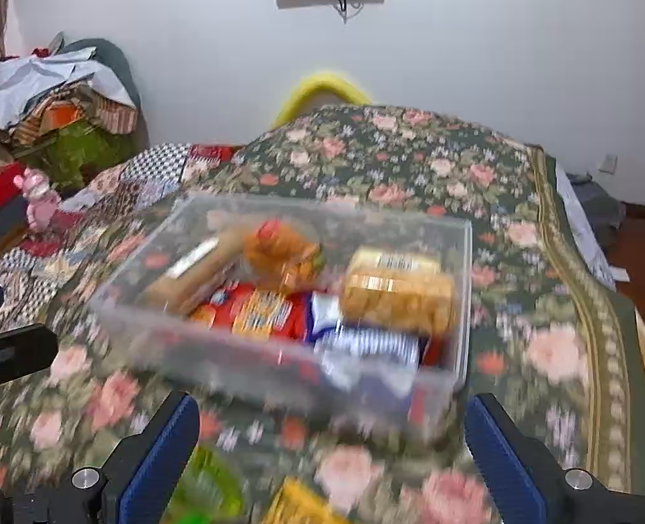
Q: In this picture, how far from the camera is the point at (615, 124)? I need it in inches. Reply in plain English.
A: The range from the camera to the point at (615, 124) is 50.9 in.
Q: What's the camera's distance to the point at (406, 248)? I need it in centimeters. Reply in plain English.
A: The point at (406, 248) lies at roughly 32.5 cm from the camera.
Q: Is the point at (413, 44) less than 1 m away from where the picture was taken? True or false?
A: False
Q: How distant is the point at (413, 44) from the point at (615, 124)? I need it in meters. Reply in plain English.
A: The distance of the point at (615, 124) from the point at (413, 44) is about 0.945 m.
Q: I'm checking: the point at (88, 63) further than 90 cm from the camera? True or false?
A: True
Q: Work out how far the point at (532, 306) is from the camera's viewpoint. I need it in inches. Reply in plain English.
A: Along the camera's viewing axis, the point at (532, 306) is 12.3 in out.
